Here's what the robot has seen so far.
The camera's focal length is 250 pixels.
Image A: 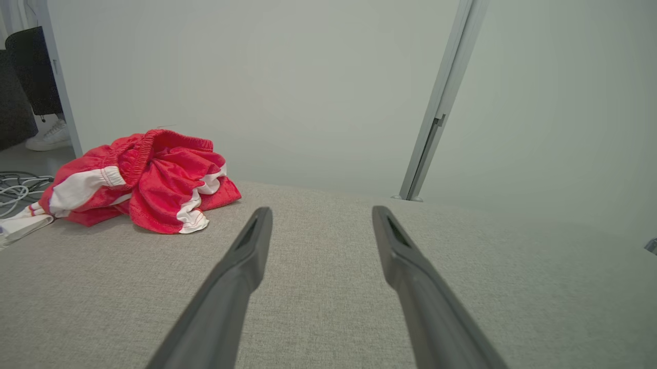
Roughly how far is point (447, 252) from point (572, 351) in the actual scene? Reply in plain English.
Point (572, 351) lies at a distance from point (447, 252) of about 6.0 inches.

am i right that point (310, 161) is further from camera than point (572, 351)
yes

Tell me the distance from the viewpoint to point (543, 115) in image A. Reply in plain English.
The depth of point (543, 115) in image A is 27.0 inches.

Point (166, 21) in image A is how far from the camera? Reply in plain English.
The image puts point (166, 21) in image A at a depth of 22.6 inches.

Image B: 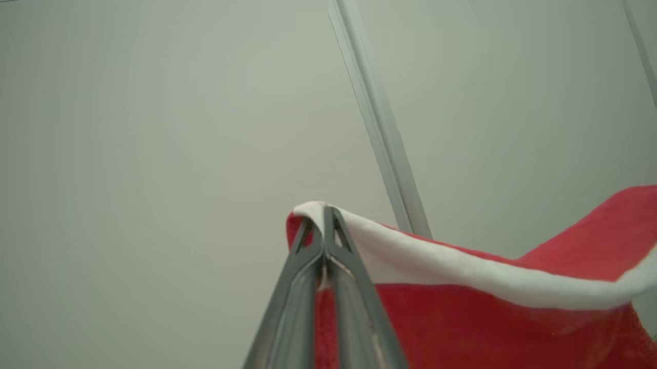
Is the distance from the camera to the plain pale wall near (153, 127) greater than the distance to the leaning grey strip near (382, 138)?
no

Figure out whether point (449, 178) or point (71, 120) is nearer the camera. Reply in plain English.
Looking at point (71, 120) and point (449, 178), the camera sits closer to point (71, 120).

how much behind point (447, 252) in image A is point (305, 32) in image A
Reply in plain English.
Point (305, 32) in image A is farther from the camera than point (447, 252) in image A by 10.1 inches.

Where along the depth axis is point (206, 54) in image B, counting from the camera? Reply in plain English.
Point (206, 54) in image B has a depth from the camera of 17.4 inches.

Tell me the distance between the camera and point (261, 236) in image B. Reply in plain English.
The distance from the camera to point (261, 236) in image B is 17.4 inches.

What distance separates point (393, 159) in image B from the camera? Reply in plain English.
Measured from the camera, point (393, 159) in image B is 21.0 inches away.

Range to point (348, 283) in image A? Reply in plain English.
The depth at point (348, 283) in image A is 10.4 inches.

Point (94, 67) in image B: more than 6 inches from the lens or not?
yes

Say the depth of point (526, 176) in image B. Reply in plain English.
Point (526, 176) in image B is at a depth of 24.5 inches.

